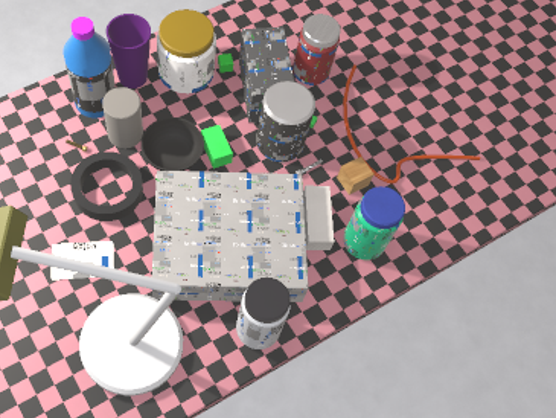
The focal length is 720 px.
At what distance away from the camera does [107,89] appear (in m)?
1.051

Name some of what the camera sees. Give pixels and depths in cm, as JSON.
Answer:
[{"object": "bottle", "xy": [89, 67], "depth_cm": 99.0}, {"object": "jar", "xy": [186, 51], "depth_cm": 104.7}]

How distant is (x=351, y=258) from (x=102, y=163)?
0.388 m

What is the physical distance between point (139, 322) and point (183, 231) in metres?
0.135

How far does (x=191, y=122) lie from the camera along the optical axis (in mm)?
1077

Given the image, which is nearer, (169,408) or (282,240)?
(169,408)

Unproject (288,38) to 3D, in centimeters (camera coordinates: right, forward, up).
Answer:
(1.7, 120.9, 28.2)

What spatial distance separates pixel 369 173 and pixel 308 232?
135 millimetres

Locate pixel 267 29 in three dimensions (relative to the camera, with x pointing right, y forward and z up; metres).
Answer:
(-0.017, 1.116, 0.275)

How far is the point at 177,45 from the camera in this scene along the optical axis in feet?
3.444

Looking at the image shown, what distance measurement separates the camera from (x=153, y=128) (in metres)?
1.073

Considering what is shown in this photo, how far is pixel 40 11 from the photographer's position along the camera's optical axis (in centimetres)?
211.9

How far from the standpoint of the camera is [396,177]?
1.105 meters

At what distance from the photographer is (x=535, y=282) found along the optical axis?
6.264 ft

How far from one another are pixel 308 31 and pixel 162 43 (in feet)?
0.713

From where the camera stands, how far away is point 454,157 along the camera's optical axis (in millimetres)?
1134
